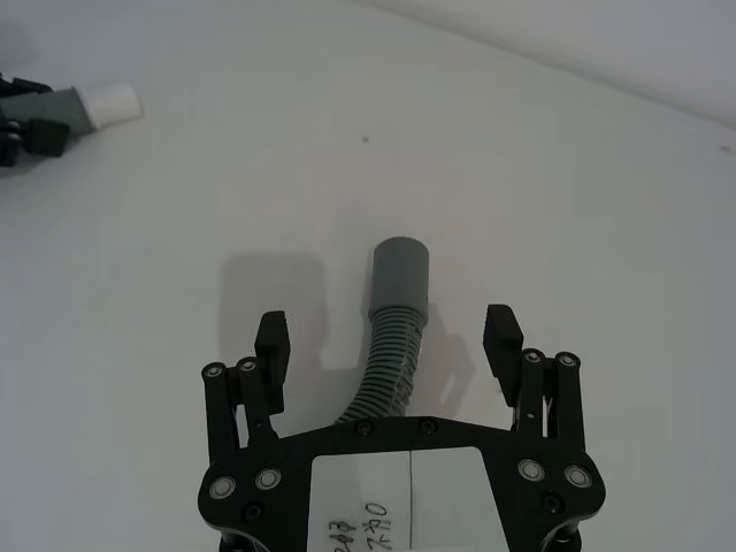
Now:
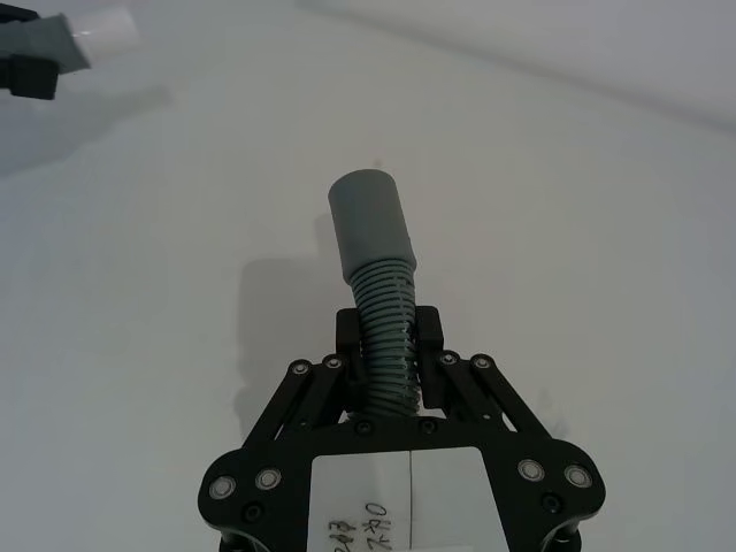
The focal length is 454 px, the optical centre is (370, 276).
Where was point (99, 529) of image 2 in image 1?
[95, 466]
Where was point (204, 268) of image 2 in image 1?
[205, 239]
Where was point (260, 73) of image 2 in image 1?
[267, 68]
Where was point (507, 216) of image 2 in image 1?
[489, 211]
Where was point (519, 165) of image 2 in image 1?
[502, 166]
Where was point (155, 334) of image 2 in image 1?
[157, 295]
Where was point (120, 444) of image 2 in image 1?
[118, 391]
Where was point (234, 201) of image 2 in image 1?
[236, 181]
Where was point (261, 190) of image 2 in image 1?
[262, 173]
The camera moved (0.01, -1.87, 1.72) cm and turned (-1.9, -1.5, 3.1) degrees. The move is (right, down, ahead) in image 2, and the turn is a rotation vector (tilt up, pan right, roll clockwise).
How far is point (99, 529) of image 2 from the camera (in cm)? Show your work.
Same point in image 1: (95, 466)
Lens distortion: small
Corrected for the turn = (95, 466) rotated by (1.9, 1.5, -3.1) degrees = (124, 460)
Parallax in y = 460 - 529 = -69 px
Pixels from centre = 460 - 276 = 184 px
Depth = (focal length * move down - pixels from centre * move ahead) / parallax = (454 * (-1.87) - 184 * 1.72) / (-69) = (-848.98 - 316.48) / (-69) = -1165.46 / (-69) = 16.9 cm
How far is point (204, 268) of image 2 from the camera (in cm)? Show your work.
Same point in image 1: (205, 239)
Lens distortion: small
Corrected for the turn = (205, 239) rotated by (1.9, 1.5, -3.1) degrees = (216, 233)
Parallax in y = 233 - 268 = -35 px
Pixels from centre = 233 - 276 = -43 px
Depth = (focal length * move down - pixels from centre * move ahead) / parallax = (454 * (-1.87) - (-43) * 1.72) / (-35) = (-848.98 - (-73.96)) / (-35) = -775.02 / (-35) = 22.1 cm
